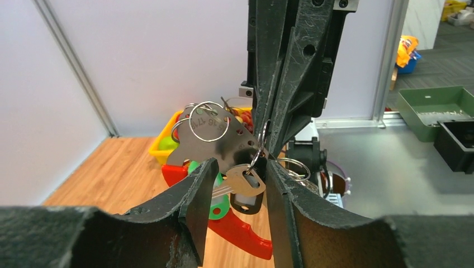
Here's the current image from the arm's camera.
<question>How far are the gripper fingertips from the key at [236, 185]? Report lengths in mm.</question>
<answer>13</answer>
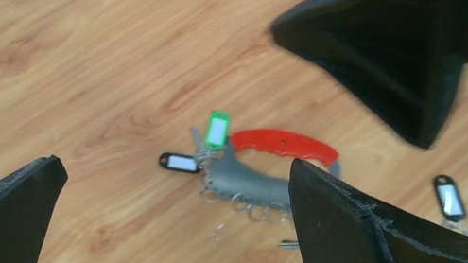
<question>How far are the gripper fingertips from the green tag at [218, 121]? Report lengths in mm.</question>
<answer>325</answer>
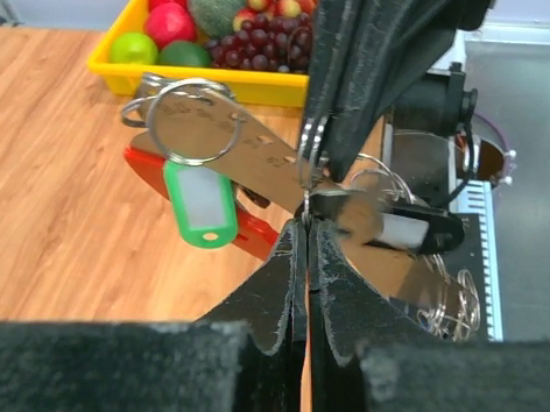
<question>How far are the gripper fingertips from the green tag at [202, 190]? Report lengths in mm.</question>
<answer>33</answer>
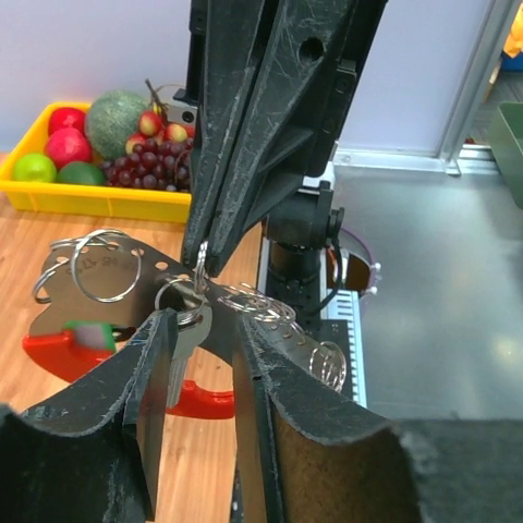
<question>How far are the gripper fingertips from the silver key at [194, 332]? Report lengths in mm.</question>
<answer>19</answer>
